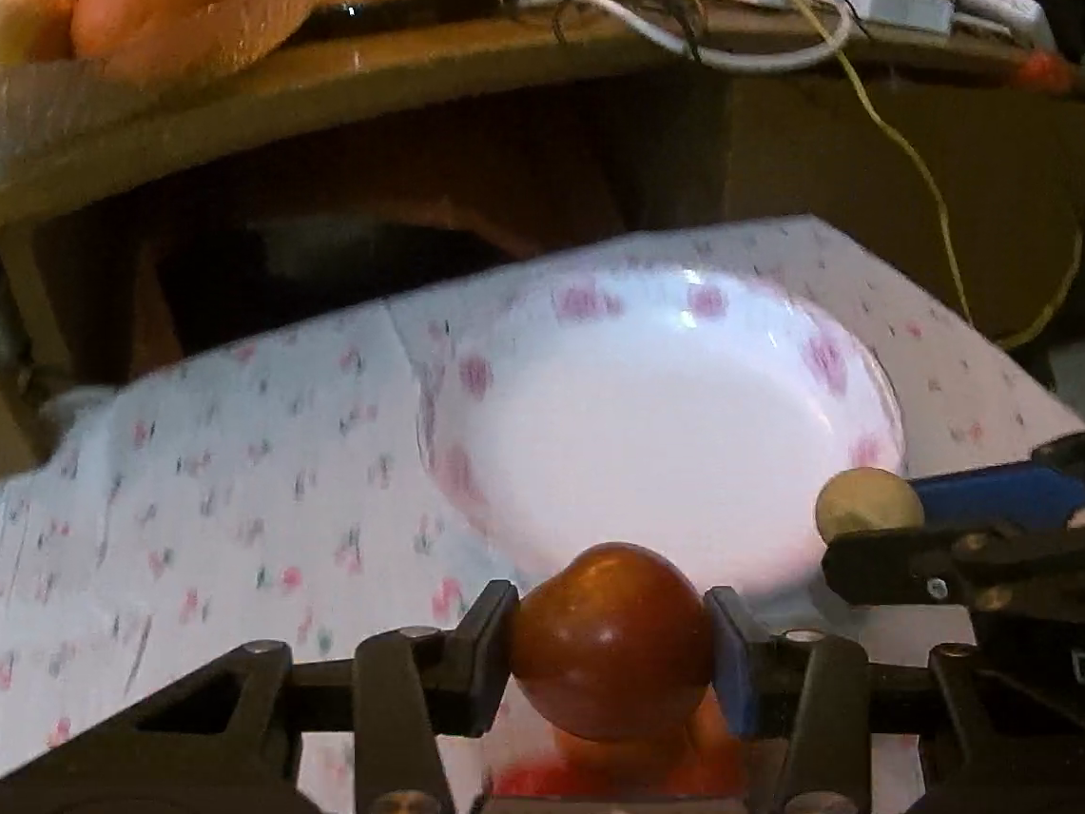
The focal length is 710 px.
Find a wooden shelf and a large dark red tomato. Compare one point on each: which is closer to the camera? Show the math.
Wooden shelf: pixel (378, 87), depth ≈ 28.4 cm
Large dark red tomato: pixel (611, 641), depth ≈ 12.2 cm
Depths: 12.2 < 28.4
Answer: large dark red tomato
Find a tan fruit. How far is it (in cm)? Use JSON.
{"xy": [868, 503], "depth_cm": 16.8}
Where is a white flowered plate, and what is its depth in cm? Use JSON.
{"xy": [797, 382], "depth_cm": 29.8}
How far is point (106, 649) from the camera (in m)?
0.204
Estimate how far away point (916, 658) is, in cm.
21.6
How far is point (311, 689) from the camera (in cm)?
8.8
